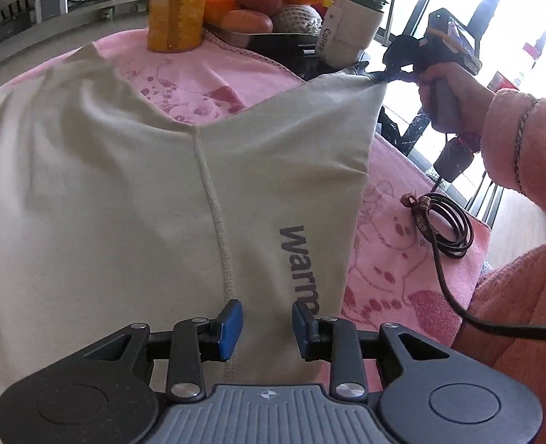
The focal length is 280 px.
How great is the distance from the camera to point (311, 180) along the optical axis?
0.766ft

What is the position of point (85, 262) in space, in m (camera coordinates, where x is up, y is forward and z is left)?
(-0.024, 0.154, 0.122)

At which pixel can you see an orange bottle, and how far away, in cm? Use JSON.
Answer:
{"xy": [176, 12], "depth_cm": 30.4}

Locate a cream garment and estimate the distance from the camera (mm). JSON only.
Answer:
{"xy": [116, 202], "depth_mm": 182}

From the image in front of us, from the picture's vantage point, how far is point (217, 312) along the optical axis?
0.155 meters

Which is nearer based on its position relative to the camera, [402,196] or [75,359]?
[75,359]

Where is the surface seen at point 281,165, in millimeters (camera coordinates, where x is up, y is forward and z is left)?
(48, 235, -7)

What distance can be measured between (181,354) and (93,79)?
370mm

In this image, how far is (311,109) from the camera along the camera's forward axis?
1.003 feet

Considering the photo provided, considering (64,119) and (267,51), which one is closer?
(64,119)

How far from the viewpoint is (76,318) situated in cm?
13.3

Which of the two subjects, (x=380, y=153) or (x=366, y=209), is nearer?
(x=366, y=209)

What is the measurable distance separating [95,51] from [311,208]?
0.412m

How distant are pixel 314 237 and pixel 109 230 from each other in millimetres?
144

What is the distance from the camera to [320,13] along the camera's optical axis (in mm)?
425

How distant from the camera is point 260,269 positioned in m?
0.176

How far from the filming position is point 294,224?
202 millimetres

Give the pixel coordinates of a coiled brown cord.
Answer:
[445, 227]

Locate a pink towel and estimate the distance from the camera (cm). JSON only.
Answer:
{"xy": [399, 277], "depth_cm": 20.4}

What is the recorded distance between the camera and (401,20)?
1.897 m

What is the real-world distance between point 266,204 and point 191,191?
5.6 cm
